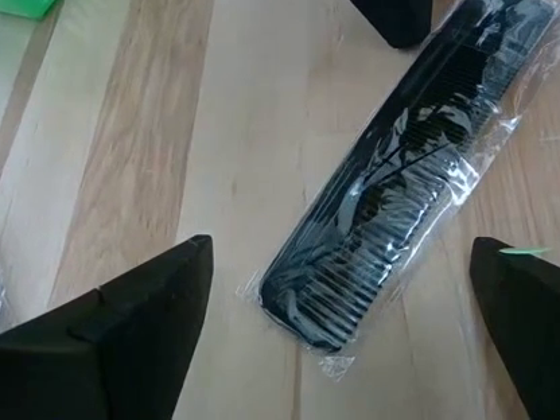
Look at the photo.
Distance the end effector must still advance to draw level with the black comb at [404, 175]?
24mm

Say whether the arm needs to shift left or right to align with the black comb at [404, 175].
right

